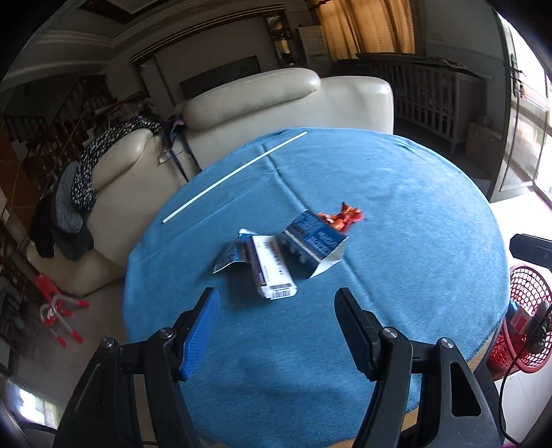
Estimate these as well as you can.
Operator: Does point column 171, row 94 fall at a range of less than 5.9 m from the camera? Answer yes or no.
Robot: yes
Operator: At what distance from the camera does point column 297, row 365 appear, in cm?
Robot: It's 21.8 cm away.
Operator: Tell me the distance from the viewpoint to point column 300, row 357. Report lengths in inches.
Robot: Roughly 8.8 in.
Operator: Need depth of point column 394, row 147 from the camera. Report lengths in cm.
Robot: Roughly 50.6 cm from the viewpoint.
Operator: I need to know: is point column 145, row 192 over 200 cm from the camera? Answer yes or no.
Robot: no
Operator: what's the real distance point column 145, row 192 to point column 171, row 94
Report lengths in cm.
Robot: I get 404.1 cm.
